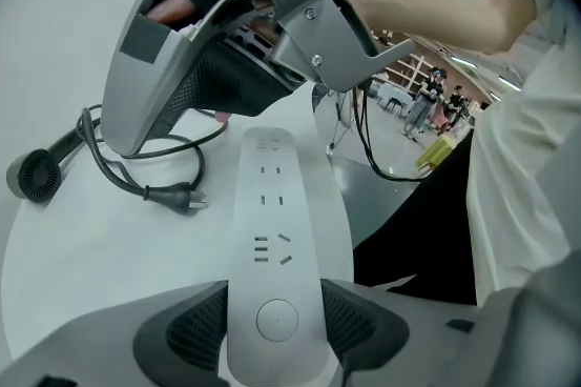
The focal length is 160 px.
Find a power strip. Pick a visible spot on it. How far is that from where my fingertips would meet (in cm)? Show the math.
Where the fingertips would meet: at (285, 277), depth ≈ 11.0 cm
Power strip: at (276, 337), depth ≈ 7.2 cm
Ahead = object depth − fingertip depth = 7.2 − 11.0 = -3.8 cm
Right of the fingertips ≈ -0.7 cm
Down from the fingertips ≈ 1.9 cm
Straight-line distance = √(ahead² + right² + down²) = √((-3.8)² + (-0.7)² + 1.9²) = 4.3 cm
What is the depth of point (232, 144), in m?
0.197
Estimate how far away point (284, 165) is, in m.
0.125
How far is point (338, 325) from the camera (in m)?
0.068
